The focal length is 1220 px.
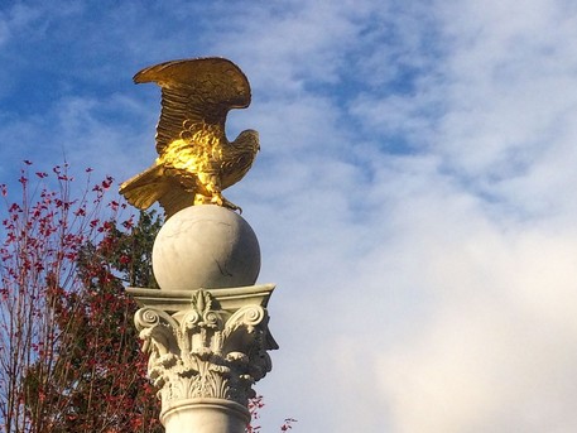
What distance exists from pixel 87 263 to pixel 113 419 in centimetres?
240

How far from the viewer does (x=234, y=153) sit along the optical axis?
1046 centimetres

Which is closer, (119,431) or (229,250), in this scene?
(229,250)

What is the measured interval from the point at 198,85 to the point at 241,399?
115 inches

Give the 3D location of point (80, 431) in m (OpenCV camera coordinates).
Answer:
(-3.15, 3.25, 18.29)

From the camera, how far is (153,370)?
30.9 feet

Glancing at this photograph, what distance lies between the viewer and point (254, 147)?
34.7 ft

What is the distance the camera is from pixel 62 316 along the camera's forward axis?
16804 mm

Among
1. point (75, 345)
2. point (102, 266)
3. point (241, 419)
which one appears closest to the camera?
point (241, 419)

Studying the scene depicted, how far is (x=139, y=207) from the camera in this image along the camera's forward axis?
1065 cm

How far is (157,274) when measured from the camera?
9646 mm

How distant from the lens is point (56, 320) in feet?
54.7

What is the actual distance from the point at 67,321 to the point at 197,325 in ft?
26.7

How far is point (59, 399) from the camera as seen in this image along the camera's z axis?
55.6 feet

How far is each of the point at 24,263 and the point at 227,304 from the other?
8.12 m

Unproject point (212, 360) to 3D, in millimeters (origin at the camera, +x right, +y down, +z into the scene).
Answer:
(-567, 1080, 9123)

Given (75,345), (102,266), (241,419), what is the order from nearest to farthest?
(241,419) → (75,345) → (102,266)

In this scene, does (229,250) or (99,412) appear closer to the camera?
(229,250)

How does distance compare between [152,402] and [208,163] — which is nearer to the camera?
[208,163]

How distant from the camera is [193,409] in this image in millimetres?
8981

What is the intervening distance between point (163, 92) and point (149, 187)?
84 centimetres

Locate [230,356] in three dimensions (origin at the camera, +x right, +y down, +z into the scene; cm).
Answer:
(-43, 105, 913)

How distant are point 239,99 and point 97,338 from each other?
885cm
